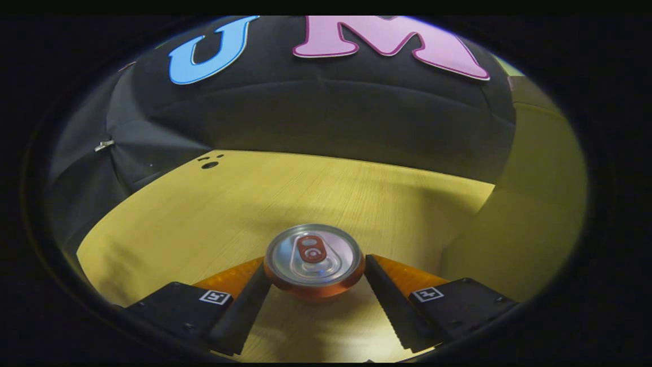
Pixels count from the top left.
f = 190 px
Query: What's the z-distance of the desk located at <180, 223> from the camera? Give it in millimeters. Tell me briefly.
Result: From the viewpoint of this photo, the desk located at <180, 223> is 266mm away.
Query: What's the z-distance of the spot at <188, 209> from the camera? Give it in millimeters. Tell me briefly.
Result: From the viewpoint of this photo, the spot at <188, 209> is 309mm away.
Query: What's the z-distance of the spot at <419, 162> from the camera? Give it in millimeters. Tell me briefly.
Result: From the viewpoint of this photo, the spot at <419, 162> is 444mm away.
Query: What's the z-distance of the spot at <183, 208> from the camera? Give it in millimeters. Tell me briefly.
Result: From the viewpoint of this photo, the spot at <183, 208> is 310mm away.
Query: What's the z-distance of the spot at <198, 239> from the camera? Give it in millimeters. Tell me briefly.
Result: From the viewpoint of this photo, the spot at <198, 239> is 238mm away.
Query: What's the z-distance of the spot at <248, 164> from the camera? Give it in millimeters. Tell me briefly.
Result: From the viewpoint of this photo, the spot at <248, 164> is 511mm away.
